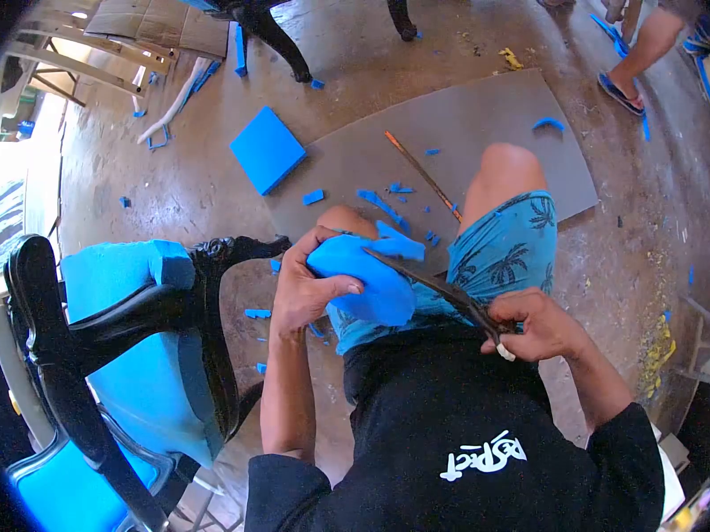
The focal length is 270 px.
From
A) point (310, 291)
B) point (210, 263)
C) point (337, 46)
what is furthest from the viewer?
point (337, 46)

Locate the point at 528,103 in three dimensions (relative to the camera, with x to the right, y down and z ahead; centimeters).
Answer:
(49.3, -46.8, 56.1)

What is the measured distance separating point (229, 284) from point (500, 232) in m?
0.780

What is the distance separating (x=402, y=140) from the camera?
64.4 cm

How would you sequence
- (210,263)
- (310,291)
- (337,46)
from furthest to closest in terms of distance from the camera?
(337,46)
(210,263)
(310,291)

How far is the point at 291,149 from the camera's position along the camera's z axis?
0.685 meters

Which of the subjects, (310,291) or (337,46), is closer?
(310,291)

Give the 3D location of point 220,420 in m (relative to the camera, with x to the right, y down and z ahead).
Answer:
(-0.257, 0.291, 0.407)

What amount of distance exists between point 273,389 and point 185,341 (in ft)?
0.488

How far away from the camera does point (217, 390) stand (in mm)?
403

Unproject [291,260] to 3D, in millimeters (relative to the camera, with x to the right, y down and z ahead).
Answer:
(-67, -6, 286)

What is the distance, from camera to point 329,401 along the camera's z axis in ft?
2.768

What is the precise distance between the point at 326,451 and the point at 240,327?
1.942 feet

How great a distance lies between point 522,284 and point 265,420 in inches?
16.61

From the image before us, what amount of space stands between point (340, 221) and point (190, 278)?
13.56 inches

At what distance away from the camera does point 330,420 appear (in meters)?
0.862

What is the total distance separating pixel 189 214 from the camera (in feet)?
2.709

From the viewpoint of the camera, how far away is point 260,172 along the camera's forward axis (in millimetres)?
699

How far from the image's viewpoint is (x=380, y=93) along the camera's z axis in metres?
0.643

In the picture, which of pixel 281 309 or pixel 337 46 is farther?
pixel 337 46

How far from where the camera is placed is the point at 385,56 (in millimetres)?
621

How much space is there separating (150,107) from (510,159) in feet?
4.581
